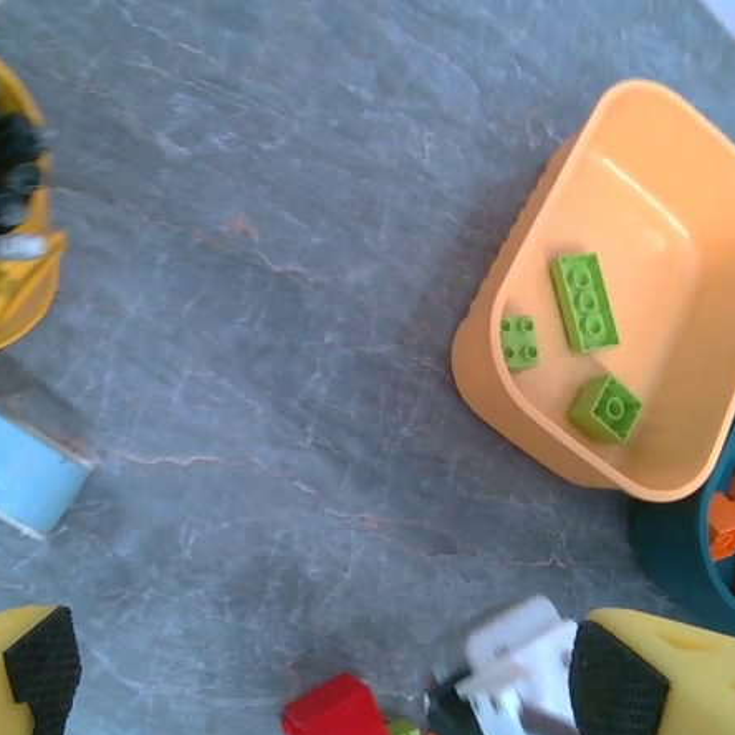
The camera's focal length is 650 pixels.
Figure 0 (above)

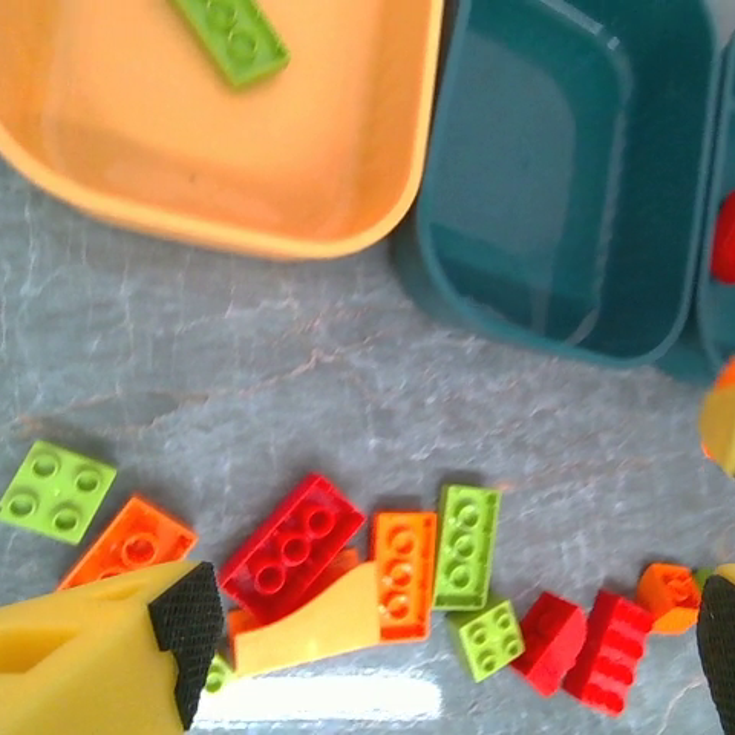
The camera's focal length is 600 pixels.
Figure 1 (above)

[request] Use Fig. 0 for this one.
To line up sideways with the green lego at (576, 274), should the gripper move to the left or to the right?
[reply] right
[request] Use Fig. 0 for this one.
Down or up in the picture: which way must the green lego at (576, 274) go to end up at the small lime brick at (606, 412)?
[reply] down
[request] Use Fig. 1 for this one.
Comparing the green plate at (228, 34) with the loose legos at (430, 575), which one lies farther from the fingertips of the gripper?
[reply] green plate
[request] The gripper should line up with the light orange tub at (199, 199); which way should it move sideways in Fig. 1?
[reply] left
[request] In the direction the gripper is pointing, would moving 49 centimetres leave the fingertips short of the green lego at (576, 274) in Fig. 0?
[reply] no
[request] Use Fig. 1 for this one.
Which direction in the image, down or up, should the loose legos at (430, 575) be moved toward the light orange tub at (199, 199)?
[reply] up
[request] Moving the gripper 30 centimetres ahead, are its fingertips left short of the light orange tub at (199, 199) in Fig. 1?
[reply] no
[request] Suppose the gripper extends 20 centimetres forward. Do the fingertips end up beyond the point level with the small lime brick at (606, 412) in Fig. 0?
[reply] no
